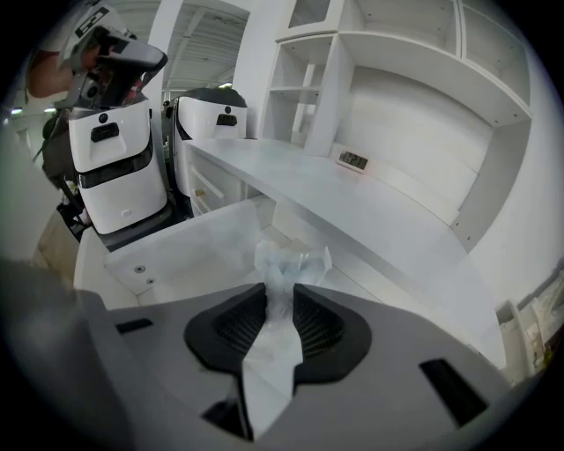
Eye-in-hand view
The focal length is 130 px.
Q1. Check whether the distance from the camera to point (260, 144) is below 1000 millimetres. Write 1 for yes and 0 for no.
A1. 1

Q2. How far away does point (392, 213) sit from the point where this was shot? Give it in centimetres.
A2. Roughly 21.9 centimetres from the viewpoint.

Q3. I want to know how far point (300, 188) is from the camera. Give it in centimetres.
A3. Estimated at 18.9 centimetres.

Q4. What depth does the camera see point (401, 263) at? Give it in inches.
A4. Estimated at 4.3 inches.

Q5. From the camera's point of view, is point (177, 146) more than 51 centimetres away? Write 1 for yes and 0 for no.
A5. 1

